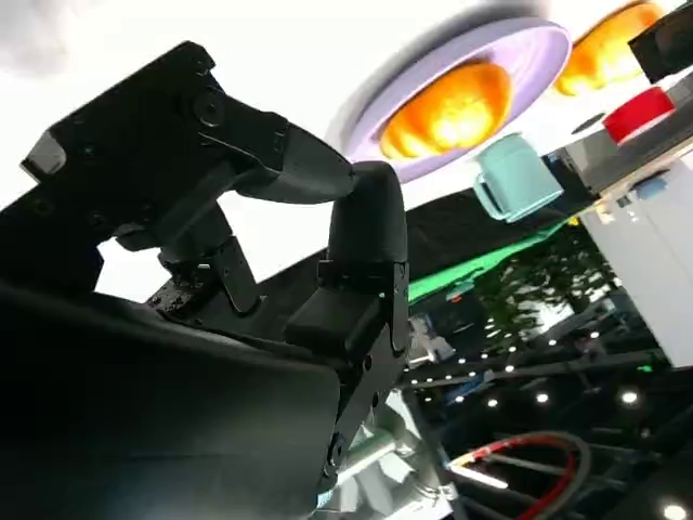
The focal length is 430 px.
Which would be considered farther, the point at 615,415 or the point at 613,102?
the point at 615,415

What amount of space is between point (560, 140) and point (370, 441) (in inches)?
40.37

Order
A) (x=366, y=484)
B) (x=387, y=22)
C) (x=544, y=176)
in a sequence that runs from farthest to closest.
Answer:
(x=366, y=484) > (x=544, y=176) > (x=387, y=22)

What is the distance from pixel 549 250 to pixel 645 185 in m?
2.085

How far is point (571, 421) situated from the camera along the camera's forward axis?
472.4 centimetres

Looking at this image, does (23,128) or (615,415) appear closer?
(23,128)

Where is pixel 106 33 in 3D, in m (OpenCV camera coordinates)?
(-0.102, -0.098, 0.178)

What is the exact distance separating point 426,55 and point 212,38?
14.1 centimetres

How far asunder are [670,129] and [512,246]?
48.83 inches

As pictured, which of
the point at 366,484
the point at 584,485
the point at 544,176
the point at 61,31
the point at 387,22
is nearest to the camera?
the point at 61,31

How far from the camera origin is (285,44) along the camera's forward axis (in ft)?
0.729

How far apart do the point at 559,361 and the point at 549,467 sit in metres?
1.181

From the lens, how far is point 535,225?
1.088 m

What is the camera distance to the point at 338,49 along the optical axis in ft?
0.786

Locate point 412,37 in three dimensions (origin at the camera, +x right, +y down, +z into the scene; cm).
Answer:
(3.9, -13.7, 25.5)

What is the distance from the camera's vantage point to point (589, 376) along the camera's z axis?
15.381 feet

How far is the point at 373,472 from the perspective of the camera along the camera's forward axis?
1691 millimetres

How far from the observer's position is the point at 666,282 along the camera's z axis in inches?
86.31

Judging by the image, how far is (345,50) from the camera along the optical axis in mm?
243

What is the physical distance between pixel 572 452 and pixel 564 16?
4.970 m

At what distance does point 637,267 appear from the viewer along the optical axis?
2.326 metres

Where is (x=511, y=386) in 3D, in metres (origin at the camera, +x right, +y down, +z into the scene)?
(2.058, 1.528, 5.285)

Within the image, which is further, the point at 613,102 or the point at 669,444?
the point at 669,444
